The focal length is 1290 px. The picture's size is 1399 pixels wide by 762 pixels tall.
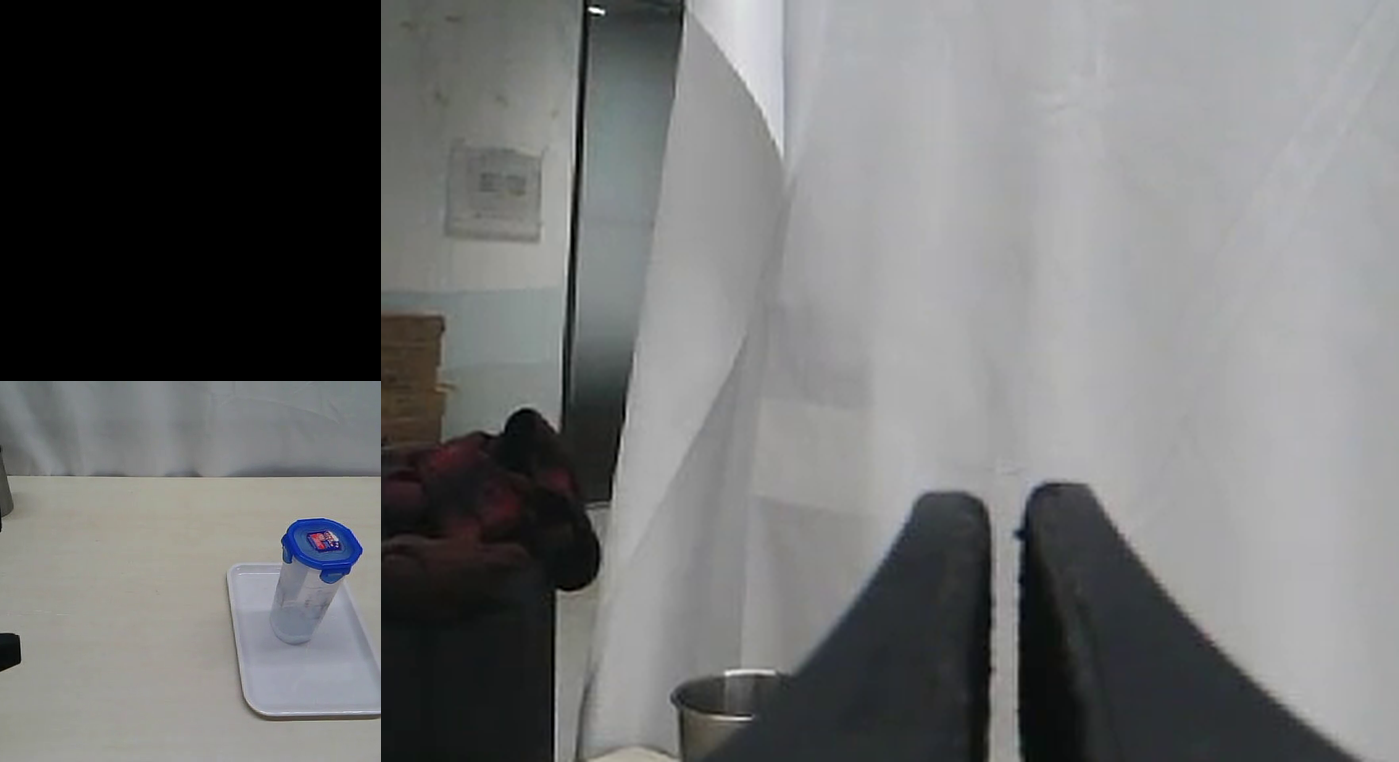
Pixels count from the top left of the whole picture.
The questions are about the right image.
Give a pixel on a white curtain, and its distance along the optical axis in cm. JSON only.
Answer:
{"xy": [1305, 96], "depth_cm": 71.4}

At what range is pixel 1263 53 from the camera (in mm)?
729

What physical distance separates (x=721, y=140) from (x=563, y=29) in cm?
435.8

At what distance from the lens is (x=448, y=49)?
4.73m

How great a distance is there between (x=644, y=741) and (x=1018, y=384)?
446 mm

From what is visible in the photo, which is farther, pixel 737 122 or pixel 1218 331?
pixel 737 122

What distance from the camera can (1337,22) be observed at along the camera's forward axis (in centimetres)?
70.3

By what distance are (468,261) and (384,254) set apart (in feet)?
0.96

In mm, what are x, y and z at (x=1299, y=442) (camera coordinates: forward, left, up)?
(718, -229, -34)

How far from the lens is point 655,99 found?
5267 mm

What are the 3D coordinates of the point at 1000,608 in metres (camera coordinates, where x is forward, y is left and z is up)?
(0.843, -0.071, -0.145)

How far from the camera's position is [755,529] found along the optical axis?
0.98 m

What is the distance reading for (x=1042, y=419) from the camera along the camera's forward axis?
2.692ft

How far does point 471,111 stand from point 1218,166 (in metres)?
4.48

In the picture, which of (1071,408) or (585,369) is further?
(585,369)

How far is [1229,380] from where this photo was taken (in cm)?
74.3

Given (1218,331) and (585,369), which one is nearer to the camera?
(1218,331)

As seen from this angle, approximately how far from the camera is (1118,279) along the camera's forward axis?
78.6 centimetres
